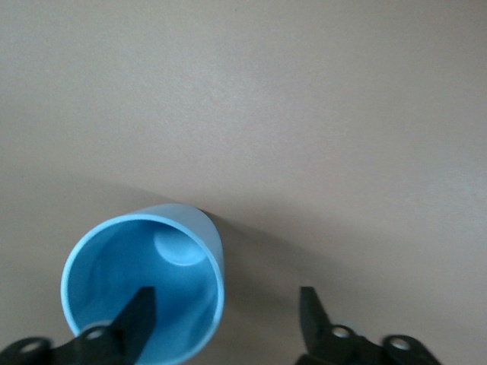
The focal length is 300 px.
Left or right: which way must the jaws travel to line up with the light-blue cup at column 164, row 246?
left
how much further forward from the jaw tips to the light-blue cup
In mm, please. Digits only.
72
